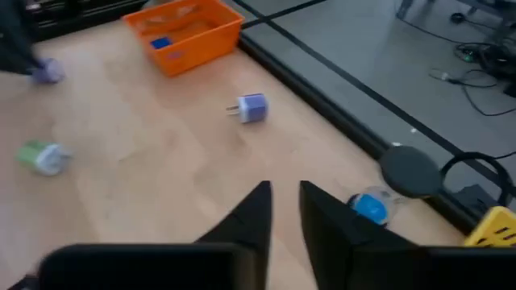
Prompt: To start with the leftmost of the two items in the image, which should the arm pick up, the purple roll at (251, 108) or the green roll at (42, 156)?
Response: The green roll

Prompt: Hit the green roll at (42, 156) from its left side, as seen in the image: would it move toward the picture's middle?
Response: Yes

